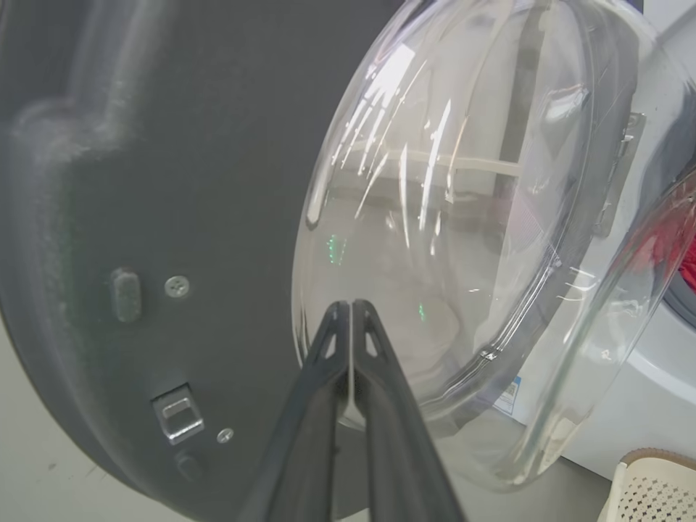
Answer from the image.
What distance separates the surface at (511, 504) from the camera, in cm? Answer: 48.9 cm
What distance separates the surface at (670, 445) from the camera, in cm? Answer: 44.8 cm
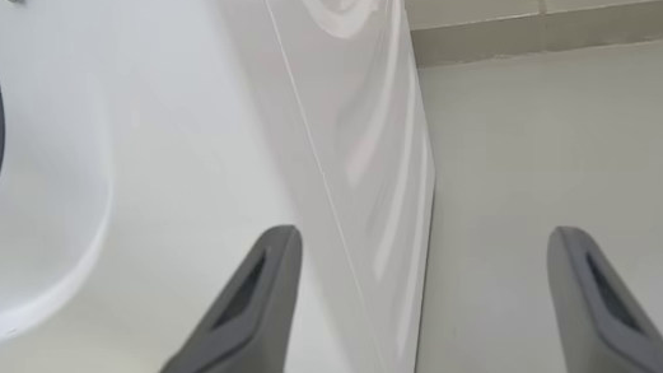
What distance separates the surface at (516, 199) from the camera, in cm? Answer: 76.0 cm
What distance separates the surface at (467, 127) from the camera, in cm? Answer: 90.7 cm
